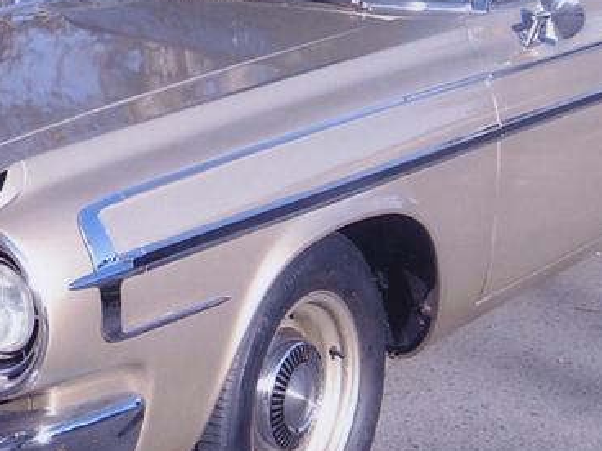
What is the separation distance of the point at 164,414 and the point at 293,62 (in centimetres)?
99

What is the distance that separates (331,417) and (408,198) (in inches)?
21.8

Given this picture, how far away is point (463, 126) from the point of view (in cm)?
415

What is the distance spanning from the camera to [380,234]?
411 cm

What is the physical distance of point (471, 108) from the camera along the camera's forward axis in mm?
4191

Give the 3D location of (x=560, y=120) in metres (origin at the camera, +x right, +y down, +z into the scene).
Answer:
(0.68, -0.28, 4.55)

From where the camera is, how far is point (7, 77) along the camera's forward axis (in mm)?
3763

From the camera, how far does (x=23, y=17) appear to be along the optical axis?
14.2 ft

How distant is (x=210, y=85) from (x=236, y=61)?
219mm

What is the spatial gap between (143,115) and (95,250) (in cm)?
47

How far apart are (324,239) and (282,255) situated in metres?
0.25

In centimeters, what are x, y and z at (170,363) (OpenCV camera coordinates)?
(-25, 27, 328)

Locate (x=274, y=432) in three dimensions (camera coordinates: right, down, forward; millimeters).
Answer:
(-62, 465, 3850)

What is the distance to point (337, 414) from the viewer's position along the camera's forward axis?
406 centimetres

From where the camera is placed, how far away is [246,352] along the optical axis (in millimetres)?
3488

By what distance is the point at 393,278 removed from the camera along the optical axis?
14.0 feet

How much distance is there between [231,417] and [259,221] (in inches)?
15.9

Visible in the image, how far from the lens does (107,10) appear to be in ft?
14.3
